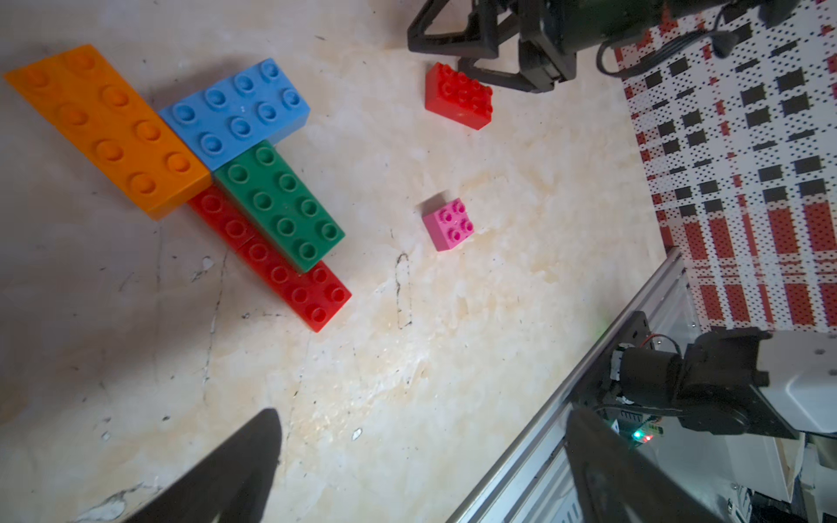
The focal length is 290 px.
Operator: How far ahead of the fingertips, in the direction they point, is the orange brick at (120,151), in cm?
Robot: 7.0 centimeters
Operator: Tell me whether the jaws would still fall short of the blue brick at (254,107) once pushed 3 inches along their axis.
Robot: yes
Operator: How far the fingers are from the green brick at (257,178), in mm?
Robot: 137 millimeters
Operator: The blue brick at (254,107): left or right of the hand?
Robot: left
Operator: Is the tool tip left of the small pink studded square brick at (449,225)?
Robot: yes
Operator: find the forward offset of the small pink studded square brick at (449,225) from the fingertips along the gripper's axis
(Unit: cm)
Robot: 16.5 centimeters
